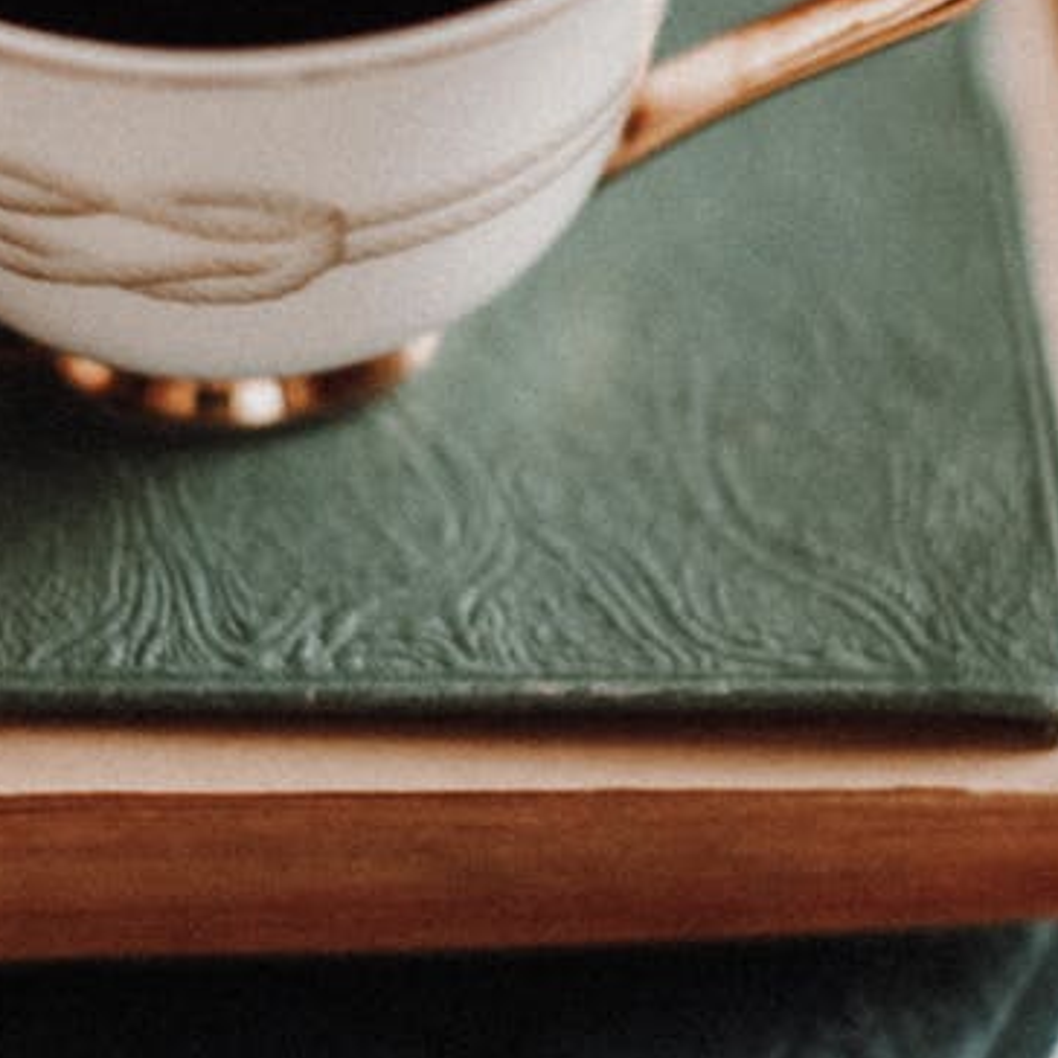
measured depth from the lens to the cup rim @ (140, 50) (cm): 29.3
